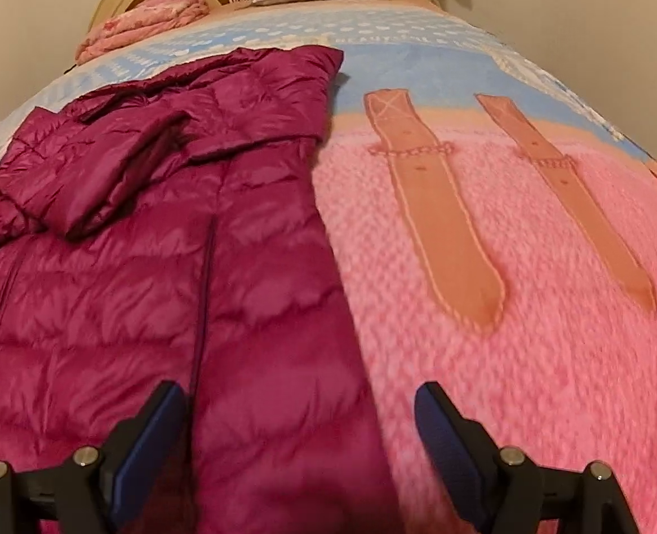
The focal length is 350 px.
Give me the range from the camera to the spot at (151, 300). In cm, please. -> Somewhere near 13.8 centimetres.
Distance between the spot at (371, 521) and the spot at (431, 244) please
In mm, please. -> Estimated: 125 millimetres.
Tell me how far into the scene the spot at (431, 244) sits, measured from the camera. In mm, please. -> Roughly 164 millimetres.
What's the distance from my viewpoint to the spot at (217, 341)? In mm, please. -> 124 millimetres or so.
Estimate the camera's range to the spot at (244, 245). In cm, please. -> Roughly 15.7 centimetres from the viewpoint.
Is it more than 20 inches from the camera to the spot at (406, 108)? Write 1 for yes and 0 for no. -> 0
